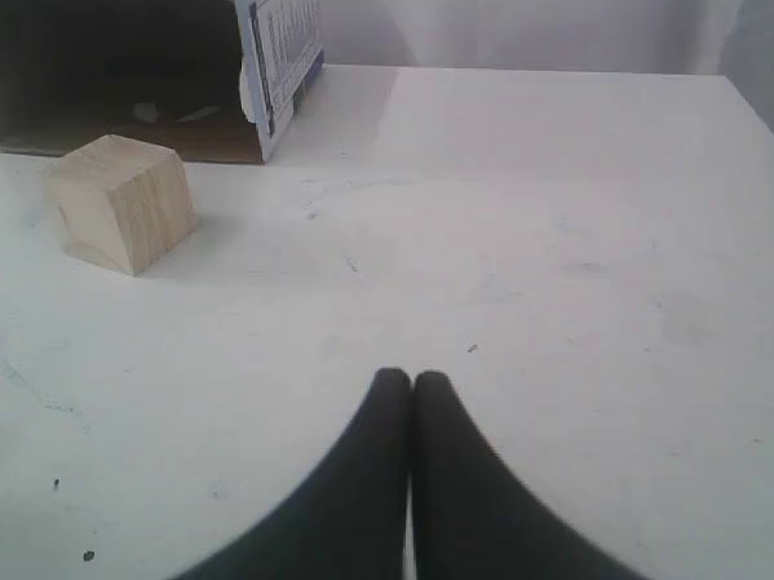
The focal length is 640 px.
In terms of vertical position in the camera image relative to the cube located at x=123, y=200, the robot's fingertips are further down.
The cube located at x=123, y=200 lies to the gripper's left.
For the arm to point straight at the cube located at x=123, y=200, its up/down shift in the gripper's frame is 36 millimetres down.
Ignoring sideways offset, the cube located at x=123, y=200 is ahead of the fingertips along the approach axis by 260 millimetres.
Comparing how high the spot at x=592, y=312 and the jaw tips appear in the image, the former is higher.
